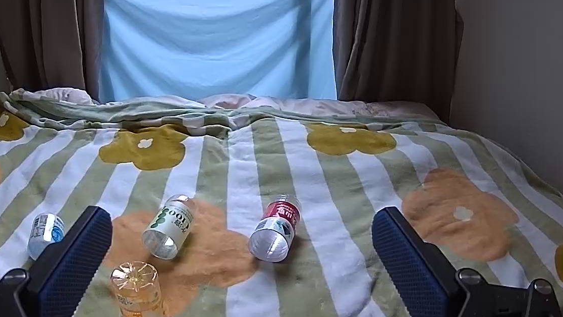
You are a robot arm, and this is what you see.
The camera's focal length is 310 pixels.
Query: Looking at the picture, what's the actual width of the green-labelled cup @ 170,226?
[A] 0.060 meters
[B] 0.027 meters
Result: A
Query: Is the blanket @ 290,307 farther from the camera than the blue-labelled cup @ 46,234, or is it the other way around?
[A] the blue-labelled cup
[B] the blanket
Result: A
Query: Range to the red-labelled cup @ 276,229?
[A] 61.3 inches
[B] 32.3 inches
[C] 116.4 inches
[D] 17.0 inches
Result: D
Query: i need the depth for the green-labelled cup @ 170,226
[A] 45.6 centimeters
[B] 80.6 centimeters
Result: A
